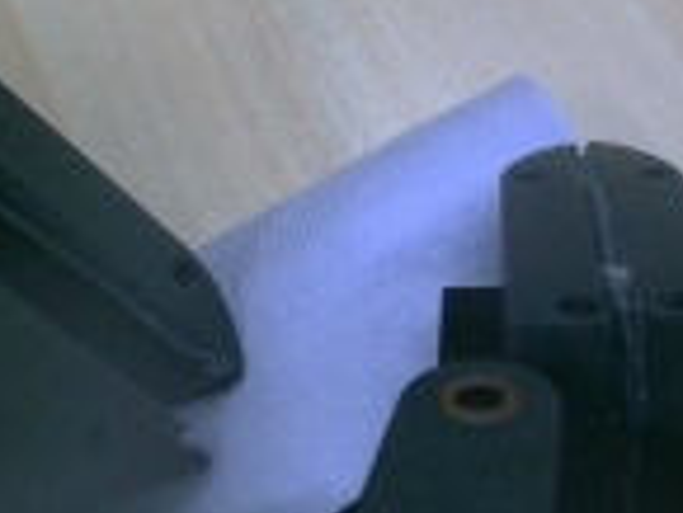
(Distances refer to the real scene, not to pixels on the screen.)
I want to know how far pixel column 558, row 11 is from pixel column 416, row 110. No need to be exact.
26 millimeters.
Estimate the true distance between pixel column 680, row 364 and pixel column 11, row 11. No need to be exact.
141 millimeters.
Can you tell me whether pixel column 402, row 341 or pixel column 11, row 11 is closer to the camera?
Pixel column 402, row 341.
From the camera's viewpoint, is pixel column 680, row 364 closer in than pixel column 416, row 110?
Yep.
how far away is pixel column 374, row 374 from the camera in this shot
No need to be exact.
93 millimeters.
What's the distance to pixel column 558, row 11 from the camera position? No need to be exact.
147 millimeters.
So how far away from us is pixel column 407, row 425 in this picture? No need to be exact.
65 millimeters.
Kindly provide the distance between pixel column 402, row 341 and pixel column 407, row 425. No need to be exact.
29 millimeters.
